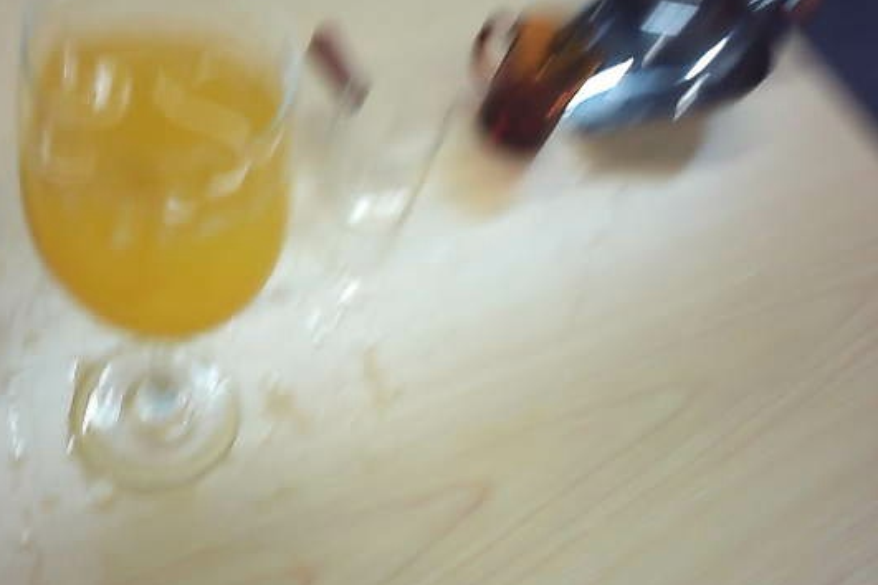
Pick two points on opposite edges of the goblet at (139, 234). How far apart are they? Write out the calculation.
True size ≈ 6.9 cm
Endpoints: (32, 232), (283, 238)
Size in pixels = √((283 - 32)² + (238 - 232)²) = 251 px
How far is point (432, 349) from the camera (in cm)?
41.3
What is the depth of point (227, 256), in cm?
20.8
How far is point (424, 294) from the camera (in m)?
0.428
